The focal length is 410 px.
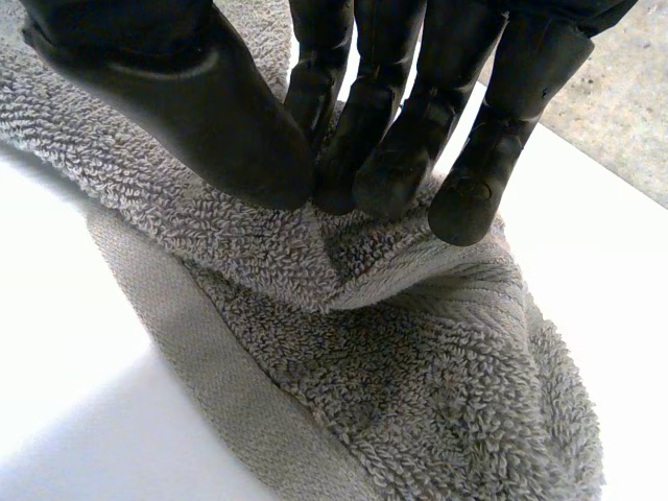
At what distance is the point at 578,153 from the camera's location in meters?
0.549

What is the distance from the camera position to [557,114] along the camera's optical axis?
1.940ft

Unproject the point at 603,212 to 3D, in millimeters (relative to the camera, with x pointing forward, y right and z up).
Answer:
(460, 308, 39)

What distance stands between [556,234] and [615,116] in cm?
28.1

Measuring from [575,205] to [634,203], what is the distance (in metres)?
0.128

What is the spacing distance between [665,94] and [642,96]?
2.3 centimetres

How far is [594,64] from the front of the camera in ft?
1.799

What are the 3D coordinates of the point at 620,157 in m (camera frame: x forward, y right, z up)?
(0.563, 0.402, 0.125)

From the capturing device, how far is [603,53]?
53.9cm

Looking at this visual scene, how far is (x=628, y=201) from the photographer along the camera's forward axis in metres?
0.506

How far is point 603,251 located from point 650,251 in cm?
7.7

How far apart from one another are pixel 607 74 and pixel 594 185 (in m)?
0.167

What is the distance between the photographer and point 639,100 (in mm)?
533

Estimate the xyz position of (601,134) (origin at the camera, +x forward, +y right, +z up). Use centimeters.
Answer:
(56.8, 37.8, 15.7)

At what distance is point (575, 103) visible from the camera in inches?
22.65

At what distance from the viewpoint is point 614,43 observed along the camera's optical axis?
53.0 cm

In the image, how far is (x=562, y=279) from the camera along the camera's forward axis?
0.362 metres
